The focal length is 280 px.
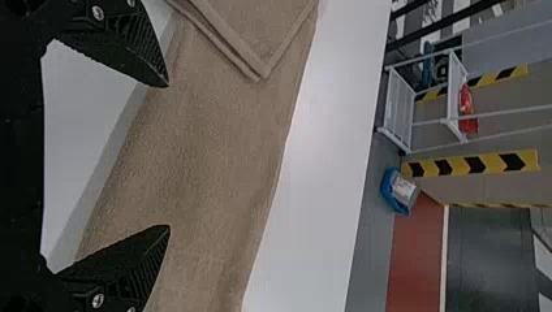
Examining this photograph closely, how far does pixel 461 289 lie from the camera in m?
2.676

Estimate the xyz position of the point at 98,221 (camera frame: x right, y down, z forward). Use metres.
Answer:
(-0.137, 0.051, 0.211)

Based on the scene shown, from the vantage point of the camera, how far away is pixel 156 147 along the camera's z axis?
9.82 inches

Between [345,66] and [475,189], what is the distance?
2119 mm

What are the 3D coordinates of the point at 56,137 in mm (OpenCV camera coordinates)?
(-172, -14, 215)

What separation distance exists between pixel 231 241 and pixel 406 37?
2.246m

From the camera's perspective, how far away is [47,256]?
201 millimetres

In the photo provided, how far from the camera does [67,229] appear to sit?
0.210 m

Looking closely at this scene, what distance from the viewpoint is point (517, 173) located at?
170.1cm

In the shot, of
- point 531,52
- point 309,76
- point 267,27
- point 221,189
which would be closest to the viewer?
point 221,189

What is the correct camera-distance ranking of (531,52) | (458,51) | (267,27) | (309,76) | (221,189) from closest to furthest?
1. (221,189)
2. (267,27)
3. (309,76)
4. (531,52)
5. (458,51)

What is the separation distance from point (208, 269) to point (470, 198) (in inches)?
100.82

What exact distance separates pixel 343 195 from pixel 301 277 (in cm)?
13.5

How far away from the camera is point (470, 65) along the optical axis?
2125 mm

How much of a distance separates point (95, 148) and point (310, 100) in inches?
10.84

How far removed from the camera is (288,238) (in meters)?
0.351

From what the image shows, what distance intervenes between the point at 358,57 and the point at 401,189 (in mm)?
1648

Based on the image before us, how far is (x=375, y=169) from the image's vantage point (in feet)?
6.420

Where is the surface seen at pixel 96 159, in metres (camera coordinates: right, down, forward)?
(-0.150, 0.004, 0.230)

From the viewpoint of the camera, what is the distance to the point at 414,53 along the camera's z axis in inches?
99.03

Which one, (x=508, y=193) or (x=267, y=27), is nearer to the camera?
(x=267, y=27)

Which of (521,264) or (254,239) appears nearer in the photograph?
(254,239)

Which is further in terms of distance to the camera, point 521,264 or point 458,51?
point 521,264
